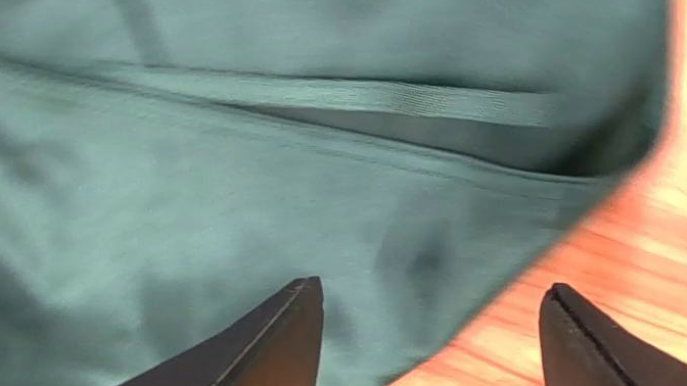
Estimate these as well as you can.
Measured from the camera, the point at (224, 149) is 7.8 inches away.
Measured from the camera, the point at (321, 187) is 7.6 inches away.
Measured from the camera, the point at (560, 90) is 6.6 inches away.
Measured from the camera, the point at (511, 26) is 6.6 inches away.
